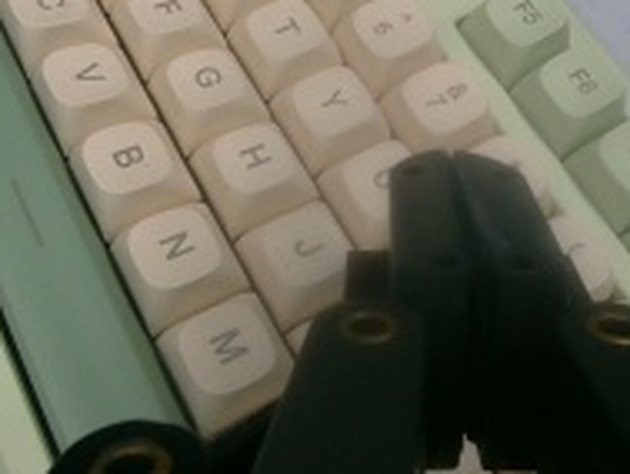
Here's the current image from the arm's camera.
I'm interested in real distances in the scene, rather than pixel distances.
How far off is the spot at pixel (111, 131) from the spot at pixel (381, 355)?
Best guess: 7.8 centimeters.
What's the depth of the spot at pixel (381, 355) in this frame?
The spot at pixel (381, 355) sits about 6.9 centimeters away.
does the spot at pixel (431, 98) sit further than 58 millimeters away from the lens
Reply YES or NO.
YES
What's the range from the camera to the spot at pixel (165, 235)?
The depth is 12.1 centimeters.
